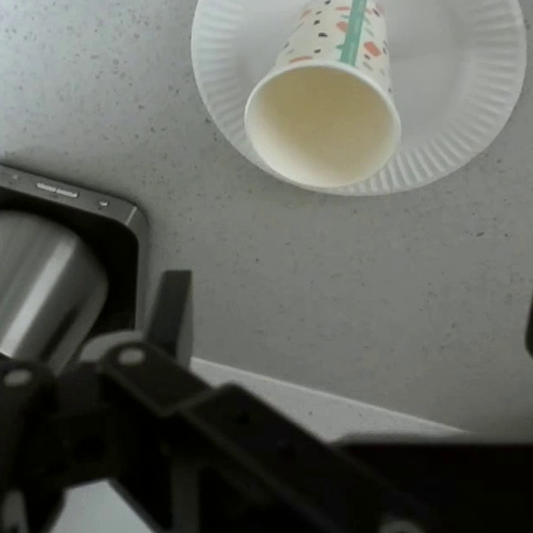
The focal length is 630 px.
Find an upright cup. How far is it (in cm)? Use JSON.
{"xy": [325, 99], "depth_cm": 33.2}
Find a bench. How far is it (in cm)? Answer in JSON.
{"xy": [374, 285], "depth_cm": 57.9}
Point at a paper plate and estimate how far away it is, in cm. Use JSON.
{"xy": [228, 44], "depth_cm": 43.3}
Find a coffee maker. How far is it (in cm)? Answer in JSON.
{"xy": [18, 276], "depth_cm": 52.9}
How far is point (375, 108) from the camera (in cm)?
32.7
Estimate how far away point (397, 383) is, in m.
0.683
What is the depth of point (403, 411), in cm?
72.3
